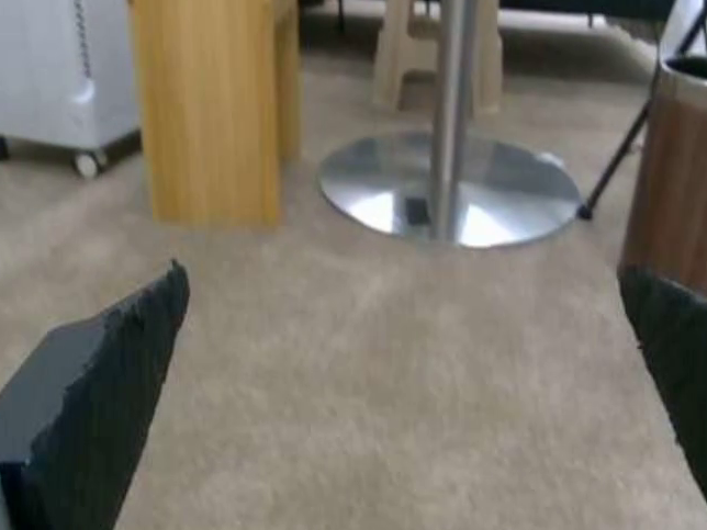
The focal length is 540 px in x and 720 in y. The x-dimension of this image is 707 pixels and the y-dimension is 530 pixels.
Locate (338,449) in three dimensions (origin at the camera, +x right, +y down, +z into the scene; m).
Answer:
(-0.017, 0.162, 0.618)

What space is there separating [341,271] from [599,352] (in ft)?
1.39

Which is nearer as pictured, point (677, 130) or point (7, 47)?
point (677, 130)

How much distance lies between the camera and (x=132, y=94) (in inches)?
49.35

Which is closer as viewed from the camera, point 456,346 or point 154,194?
point 456,346

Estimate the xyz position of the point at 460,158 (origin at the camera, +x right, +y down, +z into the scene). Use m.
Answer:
(0.244, -0.181, 1.213)

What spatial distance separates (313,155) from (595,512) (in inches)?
38.52

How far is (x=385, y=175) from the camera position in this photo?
1242 mm

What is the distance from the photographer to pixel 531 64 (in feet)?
7.82

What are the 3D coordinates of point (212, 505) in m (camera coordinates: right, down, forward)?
(-0.148, 0.190, 0.558)

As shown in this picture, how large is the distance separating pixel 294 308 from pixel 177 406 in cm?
23.0

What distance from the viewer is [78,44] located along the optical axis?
3.595ft

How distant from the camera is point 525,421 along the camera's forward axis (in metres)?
0.65

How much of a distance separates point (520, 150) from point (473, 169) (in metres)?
0.21

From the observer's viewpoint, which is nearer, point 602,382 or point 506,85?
point 602,382

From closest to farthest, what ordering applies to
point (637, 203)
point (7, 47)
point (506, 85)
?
point (637, 203)
point (7, 47)
point (506, 85)

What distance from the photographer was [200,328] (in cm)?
79.4

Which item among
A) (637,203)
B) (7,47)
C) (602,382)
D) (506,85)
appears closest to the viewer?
(602,382)

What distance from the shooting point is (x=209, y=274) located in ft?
2.98

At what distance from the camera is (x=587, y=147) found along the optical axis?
1526 millimetres

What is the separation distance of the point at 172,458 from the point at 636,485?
0.52 meters

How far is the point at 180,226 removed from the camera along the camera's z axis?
104.3 centimetres

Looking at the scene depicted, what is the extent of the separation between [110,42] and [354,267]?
2.232ft
